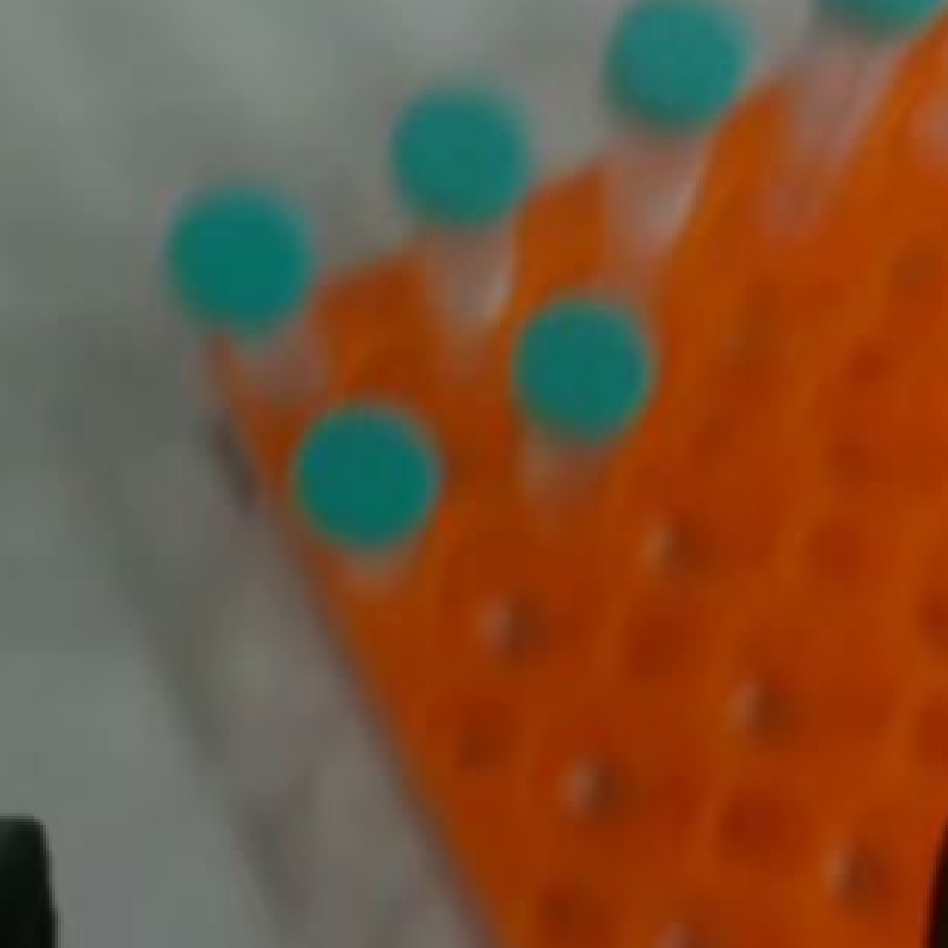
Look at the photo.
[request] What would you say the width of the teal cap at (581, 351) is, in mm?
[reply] Somewhere near 21 mm.
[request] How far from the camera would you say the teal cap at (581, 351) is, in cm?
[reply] It's 27.9 cm away.
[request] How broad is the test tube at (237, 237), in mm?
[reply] 19 mm wide.
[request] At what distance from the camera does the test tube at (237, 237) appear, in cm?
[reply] Estimated at 27.4 cm.
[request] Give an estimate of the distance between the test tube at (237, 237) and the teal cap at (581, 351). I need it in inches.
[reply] Estimated: 2.1 in.
